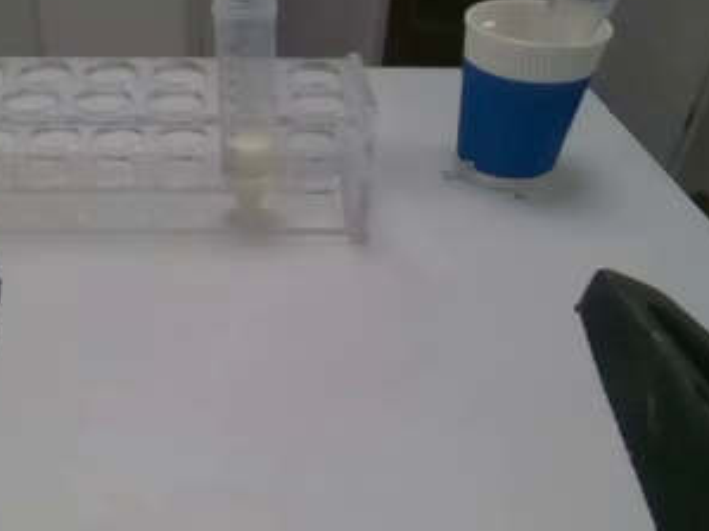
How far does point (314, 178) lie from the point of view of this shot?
41.8cm
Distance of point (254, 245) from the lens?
40.9cm
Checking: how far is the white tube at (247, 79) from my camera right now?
37.6cm
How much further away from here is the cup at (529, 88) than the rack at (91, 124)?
6.4cm
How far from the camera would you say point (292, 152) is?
39.9cm
